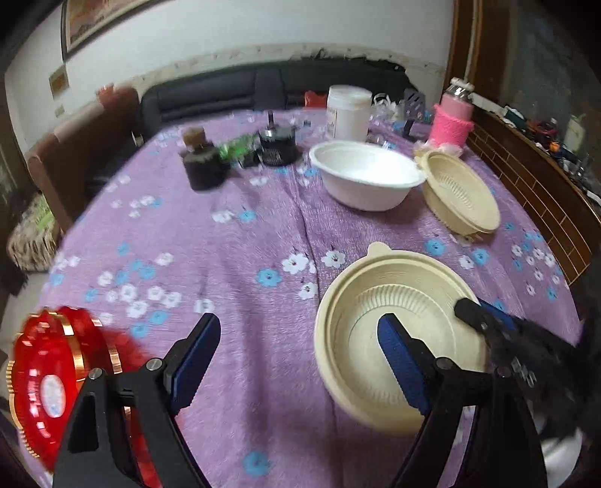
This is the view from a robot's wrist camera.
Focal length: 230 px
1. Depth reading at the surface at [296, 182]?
323 mm.
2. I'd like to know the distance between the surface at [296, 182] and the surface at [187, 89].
1332 mm.
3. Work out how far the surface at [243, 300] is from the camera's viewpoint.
211 mm.
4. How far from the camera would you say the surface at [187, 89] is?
1028 mm.
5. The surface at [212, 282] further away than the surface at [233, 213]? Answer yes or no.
No.
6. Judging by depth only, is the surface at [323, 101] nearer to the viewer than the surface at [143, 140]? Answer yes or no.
Yes.
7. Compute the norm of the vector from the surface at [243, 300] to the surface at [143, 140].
1538 mm.
